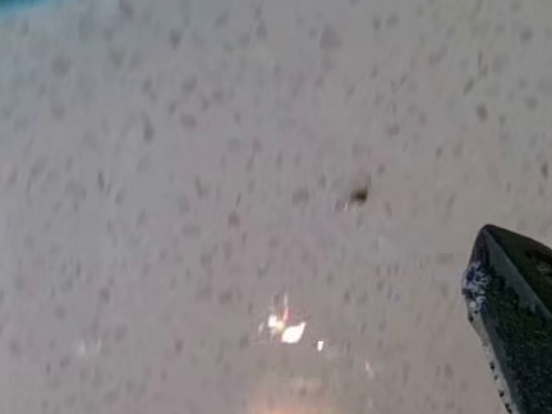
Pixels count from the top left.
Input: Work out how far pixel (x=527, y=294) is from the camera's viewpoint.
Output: 113 millimeters
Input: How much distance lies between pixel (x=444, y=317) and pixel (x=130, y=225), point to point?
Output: 102 millimeters
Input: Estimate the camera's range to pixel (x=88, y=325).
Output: 212 millimeters
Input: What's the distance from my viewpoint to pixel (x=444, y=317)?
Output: 255 millimeters
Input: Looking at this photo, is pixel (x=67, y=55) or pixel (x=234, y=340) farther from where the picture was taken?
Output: pixel (x=234, y=340)
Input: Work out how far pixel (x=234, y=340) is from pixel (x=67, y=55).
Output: 94 millimeters
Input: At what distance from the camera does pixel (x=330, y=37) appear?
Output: 201 millimeters
